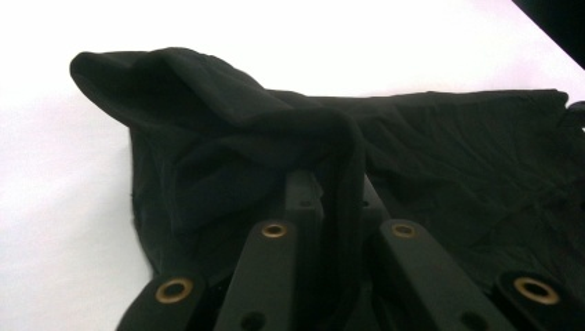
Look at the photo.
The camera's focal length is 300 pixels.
Estimate depth: the spot at (309, 148). Measure in cm. No need to be exact. Leave out the unit.
12
depth from camera for the spot at (359, 104)
Measure in cm. No need to be exact. Leave out the unit.
22
What is the distance between the camera and the spot at (462, 175)? Measure in cm. No need to be exact. Leave out the unit.
23
quick q: the spot at (57, 268) farther from cam than the spot at (341, 251)?
Yes.
